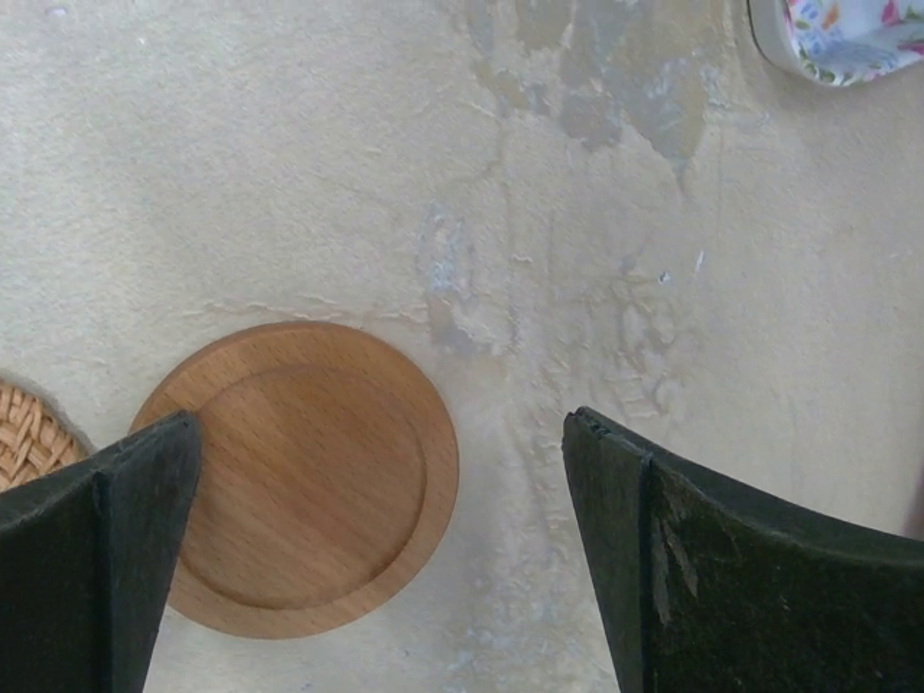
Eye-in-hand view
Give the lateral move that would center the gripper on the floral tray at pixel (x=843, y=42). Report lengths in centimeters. Approximately 13.5cm to the right.
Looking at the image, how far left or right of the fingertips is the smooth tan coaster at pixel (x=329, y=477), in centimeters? My estimate is 1.3cm to the left.
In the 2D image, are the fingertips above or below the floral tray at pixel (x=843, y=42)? In the 2D image, the fingertips are below the floral tray at pixel (x=843, y=42).
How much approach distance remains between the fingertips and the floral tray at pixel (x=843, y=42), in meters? About 0.102m, forward only.
